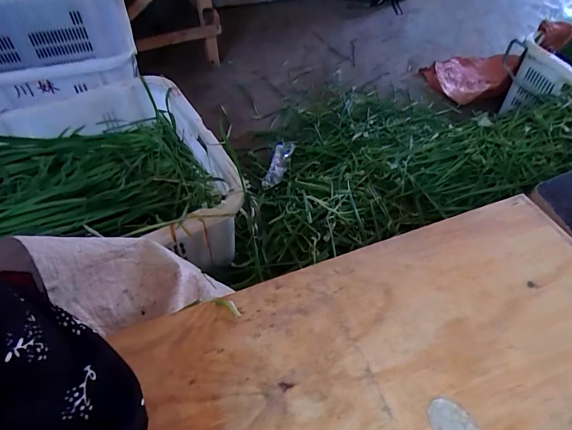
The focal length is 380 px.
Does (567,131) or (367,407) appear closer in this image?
(367,407)

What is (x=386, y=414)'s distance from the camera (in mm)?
321

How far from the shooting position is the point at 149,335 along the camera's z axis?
36.2 cm

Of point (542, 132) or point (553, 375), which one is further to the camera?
point (542, 132)

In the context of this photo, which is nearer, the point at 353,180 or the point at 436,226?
the point at 436,226

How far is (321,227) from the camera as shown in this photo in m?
0.85

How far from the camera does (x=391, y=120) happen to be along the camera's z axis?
138.7cm

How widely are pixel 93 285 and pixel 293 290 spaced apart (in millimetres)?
220

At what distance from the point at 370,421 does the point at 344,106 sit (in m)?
1.31

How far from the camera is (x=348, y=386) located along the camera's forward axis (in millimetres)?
335

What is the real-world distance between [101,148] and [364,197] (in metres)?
0.60

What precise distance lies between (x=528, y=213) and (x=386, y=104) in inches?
43.34

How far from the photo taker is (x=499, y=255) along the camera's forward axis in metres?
0.43

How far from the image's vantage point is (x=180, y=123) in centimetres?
86.5

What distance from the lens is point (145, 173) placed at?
830 mm

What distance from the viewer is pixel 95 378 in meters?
0.22

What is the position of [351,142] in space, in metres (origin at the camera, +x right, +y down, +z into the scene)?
(0.208, -0.232, 1.218)

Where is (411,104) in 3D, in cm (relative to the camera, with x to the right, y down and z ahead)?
(49.7, -43.8, 151.2)

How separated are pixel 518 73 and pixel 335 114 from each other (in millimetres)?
590

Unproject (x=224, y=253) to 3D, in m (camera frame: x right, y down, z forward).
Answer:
(-0.130, 0.081, 0.813)

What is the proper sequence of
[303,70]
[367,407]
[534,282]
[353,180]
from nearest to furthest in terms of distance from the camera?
[367,407] → [534,282] → [353,180] → [303,70]

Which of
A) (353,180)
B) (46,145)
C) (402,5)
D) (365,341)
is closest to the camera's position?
(365,341)

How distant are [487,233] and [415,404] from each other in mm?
226
